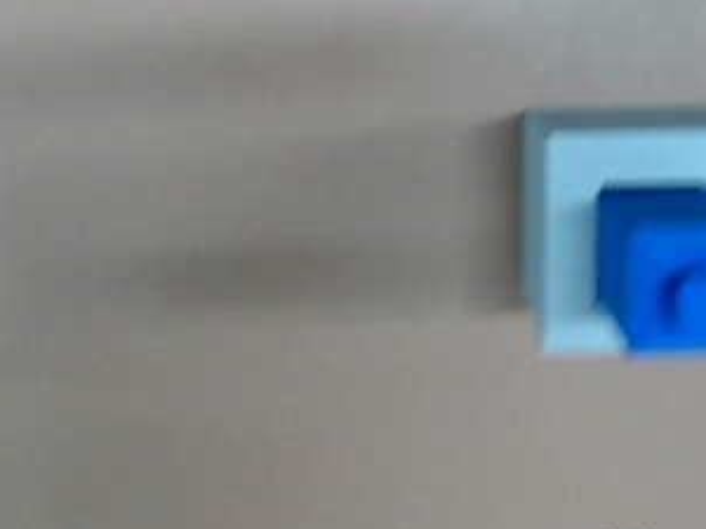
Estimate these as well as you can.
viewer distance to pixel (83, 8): 42.6 centimeters
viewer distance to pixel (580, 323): 37.3 centimeters
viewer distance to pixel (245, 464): 48.6 centimeters
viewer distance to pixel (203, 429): 48.2 centimeters
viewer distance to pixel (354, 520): 49.1 centimeters
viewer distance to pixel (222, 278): 45.9 centimeters
